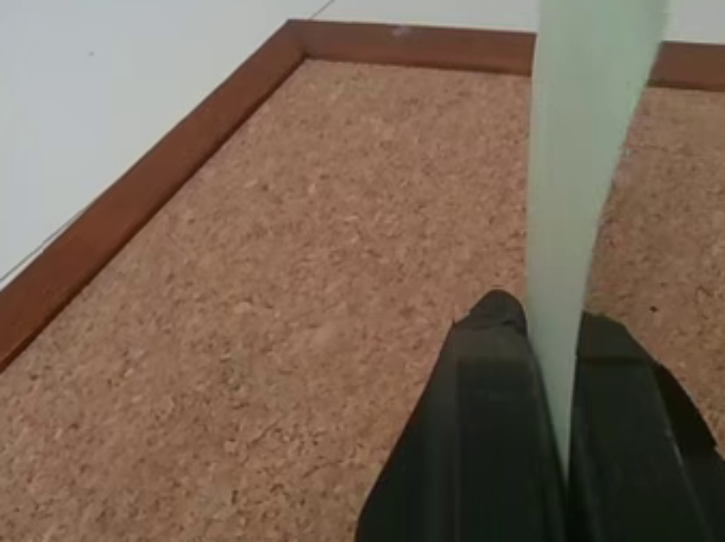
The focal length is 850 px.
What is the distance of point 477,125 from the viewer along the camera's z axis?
211 millimetres

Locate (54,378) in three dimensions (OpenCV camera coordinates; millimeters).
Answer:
(-63, 22, 182)

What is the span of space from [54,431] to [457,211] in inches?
3.69

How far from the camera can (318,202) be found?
8.02 inches

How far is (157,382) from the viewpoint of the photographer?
17.3cm

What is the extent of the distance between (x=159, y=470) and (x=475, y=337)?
95 mm

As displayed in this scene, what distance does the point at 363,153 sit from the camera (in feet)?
0.704

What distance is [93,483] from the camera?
0.158 m

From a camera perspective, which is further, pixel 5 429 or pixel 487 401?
pixel 5 429

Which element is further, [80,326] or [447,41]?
[447,41]

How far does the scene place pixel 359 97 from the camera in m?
0.236

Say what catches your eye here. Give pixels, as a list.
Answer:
- pale green note (608, 61)

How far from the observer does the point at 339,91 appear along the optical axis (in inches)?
9.47

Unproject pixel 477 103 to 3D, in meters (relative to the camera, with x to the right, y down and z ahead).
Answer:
(0.030, -0.044, 0.219)

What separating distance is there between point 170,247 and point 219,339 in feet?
0.124

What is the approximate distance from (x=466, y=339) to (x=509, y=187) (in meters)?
0.116

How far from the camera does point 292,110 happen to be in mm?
240

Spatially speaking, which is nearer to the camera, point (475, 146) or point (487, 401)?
point (487, 401)
